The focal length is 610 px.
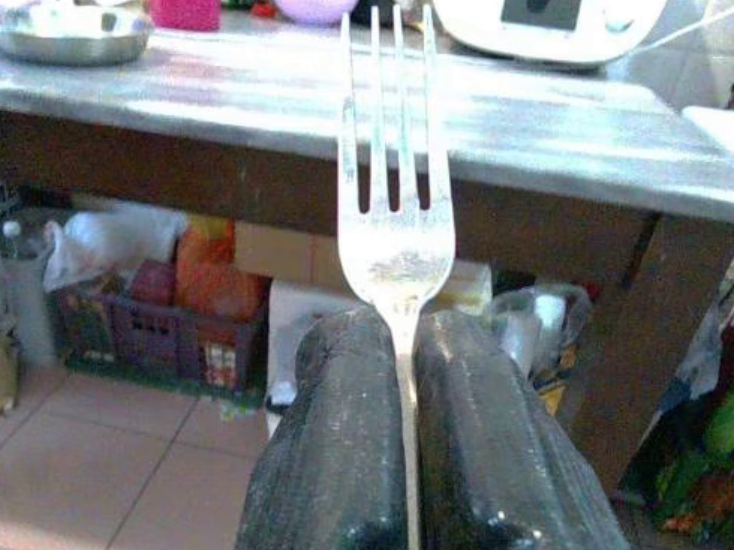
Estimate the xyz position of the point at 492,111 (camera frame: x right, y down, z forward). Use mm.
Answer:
(111, -145, 548)

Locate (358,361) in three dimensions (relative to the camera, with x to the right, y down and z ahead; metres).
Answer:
(-0.001, 0.011, 0.077)

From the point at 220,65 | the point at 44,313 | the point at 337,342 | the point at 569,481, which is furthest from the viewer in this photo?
the point at 44,313

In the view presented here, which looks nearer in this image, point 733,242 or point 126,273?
point 733,242

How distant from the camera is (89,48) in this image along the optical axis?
1.679 feet

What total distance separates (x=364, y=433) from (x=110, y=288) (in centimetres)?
117.6

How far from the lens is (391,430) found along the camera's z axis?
0.216 feet

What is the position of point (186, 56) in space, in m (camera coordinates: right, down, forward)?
(-0.184, -0.222, 0.615)

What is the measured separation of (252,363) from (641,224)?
85.9cm

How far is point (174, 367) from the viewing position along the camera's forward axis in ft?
3.832

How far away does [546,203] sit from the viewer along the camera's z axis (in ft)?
1.515

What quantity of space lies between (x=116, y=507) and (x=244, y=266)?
0.447 metres

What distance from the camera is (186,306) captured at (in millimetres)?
1111

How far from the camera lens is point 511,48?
2.526 feet

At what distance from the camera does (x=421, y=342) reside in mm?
89

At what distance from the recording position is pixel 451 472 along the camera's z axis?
0.206 ft

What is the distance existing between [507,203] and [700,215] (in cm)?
13.3

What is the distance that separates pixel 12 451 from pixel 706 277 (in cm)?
107.2

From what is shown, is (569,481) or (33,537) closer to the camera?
(569,481)

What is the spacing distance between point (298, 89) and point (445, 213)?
44.6 centimetres

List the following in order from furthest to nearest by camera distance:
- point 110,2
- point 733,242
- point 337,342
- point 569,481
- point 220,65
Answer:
1. point 110,2
2. point 220,65
3. point 733,242
4. point 337,342
5. point 569,481

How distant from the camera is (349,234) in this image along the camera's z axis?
0.119m

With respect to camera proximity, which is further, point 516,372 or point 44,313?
point 44,313
